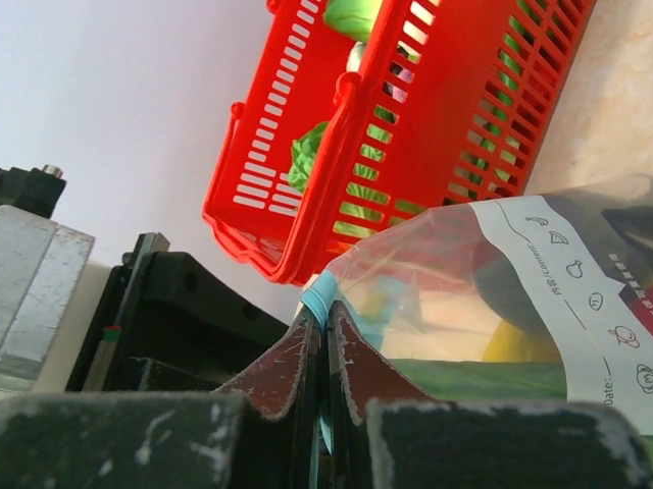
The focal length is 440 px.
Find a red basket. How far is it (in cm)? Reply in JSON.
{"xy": [495, 46], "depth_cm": 37.5}
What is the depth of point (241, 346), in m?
0.182
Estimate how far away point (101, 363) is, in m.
0.145
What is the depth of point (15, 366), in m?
0.096
